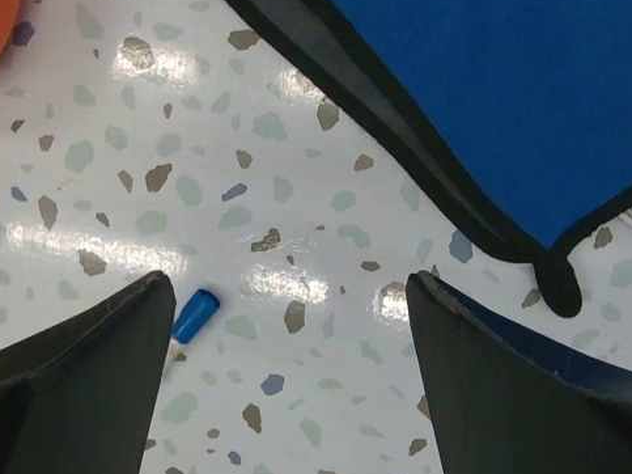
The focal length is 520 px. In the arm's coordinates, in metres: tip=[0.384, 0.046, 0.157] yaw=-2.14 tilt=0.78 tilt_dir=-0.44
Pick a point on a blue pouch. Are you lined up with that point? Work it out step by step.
Blue pouch: pixel (479, 39)
Where the gripper would land if it went straight down: (323, 223)
Offset right in the image: about 0.080 m
Offset up in the image: about 0.096 m
Image right, in the arm's axes = (cos(yaw), sin(yaw)) = (cos(-2.14), sin(-2.14)) = (-0.539, -0.842)
Image up, in the arm's axes = (-sin(yaw), cos(yaw)) = (0.842, -0.539)
Move = offset right * image right + offset up * image up = 0.080 * (-0.539, -0.842) + 0.096 * (0.842, -0.539) = (0.038, -0.119) m
Goal = tip + move = (0.384, 0.046) + (0.038, -0.119) = (0.422, -0.073) m
Length of the move = sqrt(0.038^2 + (-0.119)^2) = 0.125 m
Lined up (within 0.02 m)? 0.125 >= 0.02, so no
